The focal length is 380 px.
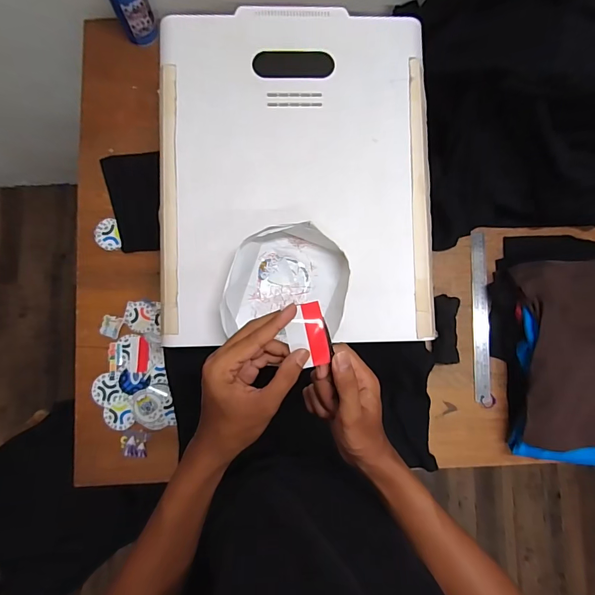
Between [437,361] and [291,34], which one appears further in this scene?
[437,361]

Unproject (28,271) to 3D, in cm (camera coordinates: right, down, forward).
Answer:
(-104.7, -9.6, 153.5)

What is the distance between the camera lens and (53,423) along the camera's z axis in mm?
1213

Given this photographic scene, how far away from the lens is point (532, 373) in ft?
2.100

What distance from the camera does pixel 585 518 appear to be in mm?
1389

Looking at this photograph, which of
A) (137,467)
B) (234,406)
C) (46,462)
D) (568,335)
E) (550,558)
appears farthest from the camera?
(550,558)

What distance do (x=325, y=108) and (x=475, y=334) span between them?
0.473 m

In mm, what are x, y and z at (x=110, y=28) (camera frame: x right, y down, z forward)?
(-365, -525, 810)

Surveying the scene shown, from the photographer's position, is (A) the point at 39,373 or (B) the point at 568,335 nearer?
(B) the point at 568,335

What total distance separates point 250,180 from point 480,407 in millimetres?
569

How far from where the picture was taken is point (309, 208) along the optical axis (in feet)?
1.916

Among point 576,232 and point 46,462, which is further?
point 46,462

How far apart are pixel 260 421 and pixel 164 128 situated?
475mm

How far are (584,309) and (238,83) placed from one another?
68.4 centimetres

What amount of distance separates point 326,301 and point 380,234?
0.425 ft

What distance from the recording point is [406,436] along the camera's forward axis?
0.677 meters

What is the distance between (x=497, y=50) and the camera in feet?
1.957

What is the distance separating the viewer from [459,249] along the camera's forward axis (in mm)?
748

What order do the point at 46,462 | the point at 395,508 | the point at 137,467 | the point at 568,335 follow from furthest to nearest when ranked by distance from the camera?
the point at 46,462 > the point at 137,467 > the point at 568,335 > the point at 395,508

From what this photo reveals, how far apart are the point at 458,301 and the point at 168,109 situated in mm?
576

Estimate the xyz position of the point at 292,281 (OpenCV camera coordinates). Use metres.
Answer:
(-0.006, -0.021, 0.559)

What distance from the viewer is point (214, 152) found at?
1.959 ft

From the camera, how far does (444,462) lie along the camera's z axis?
0.679 meters
